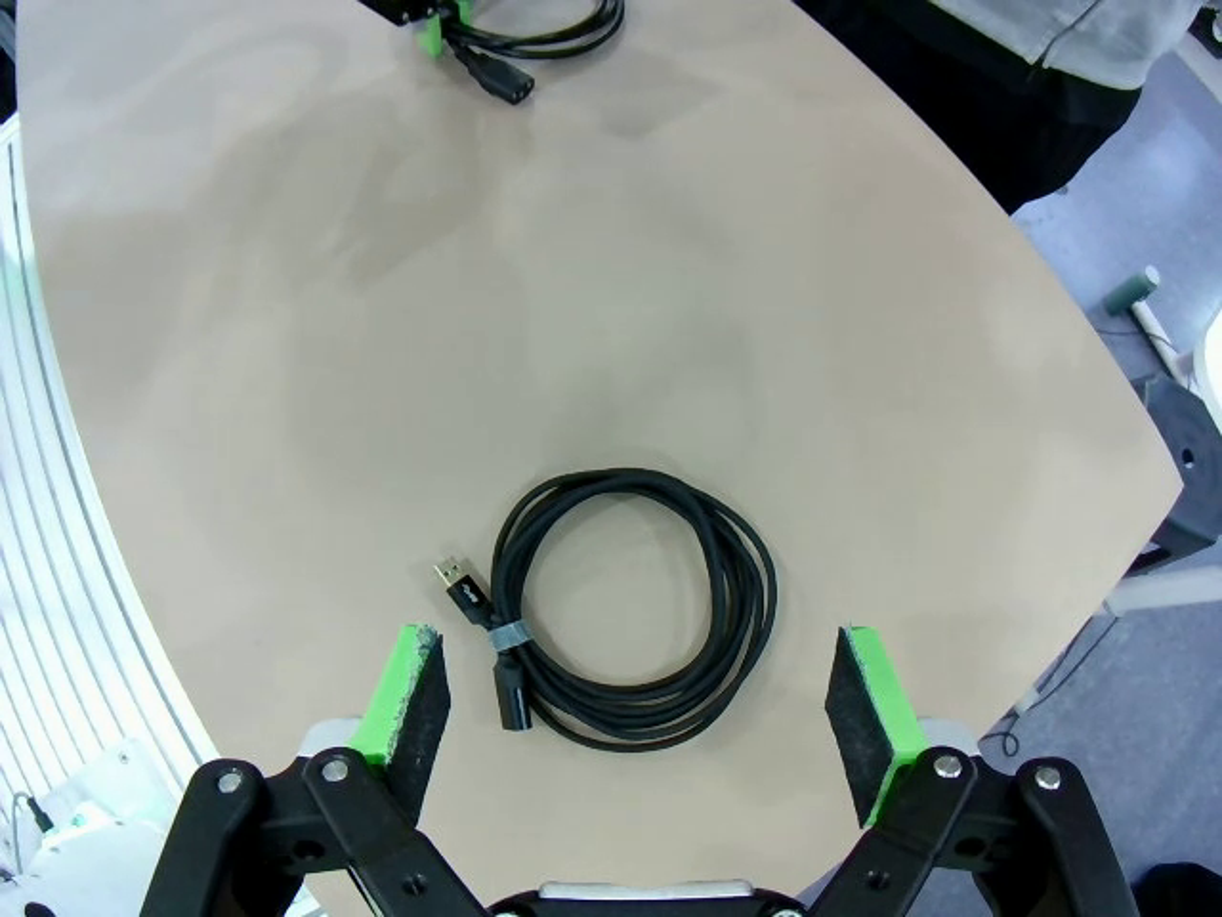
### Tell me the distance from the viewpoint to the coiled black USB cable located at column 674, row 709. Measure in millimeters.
Roughly 319 mm.

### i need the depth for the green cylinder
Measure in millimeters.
Roughly 1249 mm.

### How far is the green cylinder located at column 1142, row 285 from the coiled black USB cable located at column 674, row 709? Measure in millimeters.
Roughly 1639 mm.

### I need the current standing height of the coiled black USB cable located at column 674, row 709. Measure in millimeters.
Roughly 22 mm.

